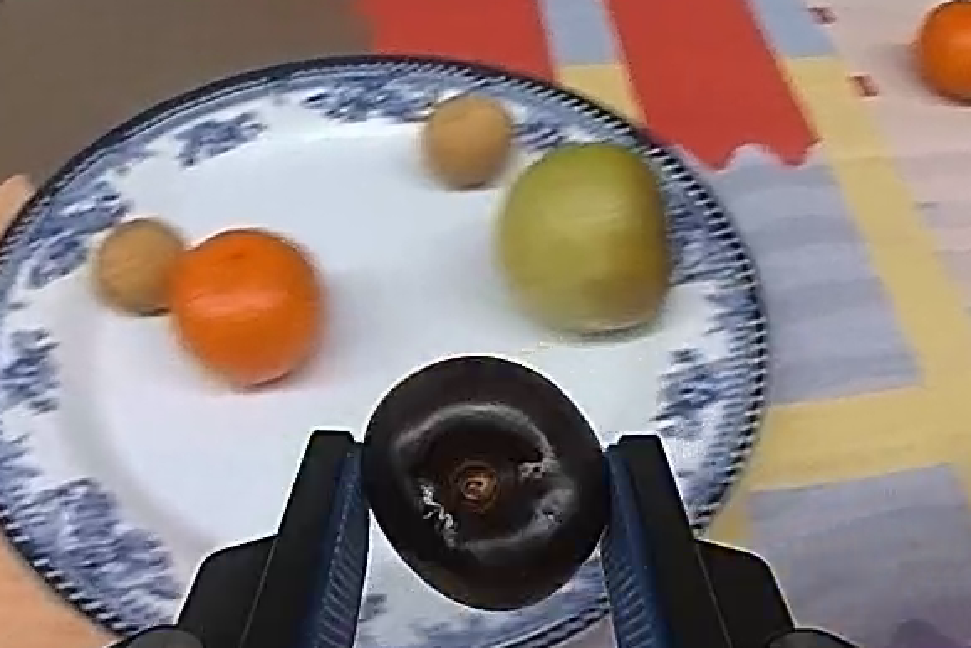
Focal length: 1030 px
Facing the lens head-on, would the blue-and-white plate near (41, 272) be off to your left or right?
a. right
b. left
a

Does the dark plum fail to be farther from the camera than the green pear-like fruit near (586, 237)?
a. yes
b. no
a

